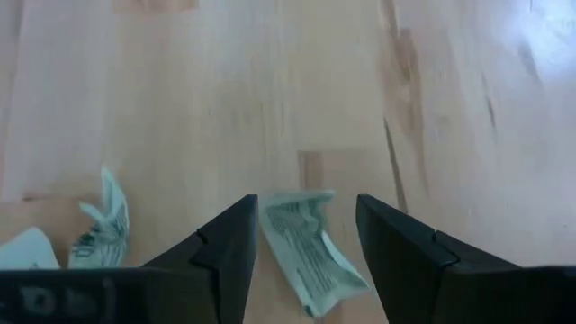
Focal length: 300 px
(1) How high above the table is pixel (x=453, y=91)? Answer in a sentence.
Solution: It's 0 millimeters up.
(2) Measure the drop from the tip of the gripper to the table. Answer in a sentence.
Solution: The drop is 20 millimeters.
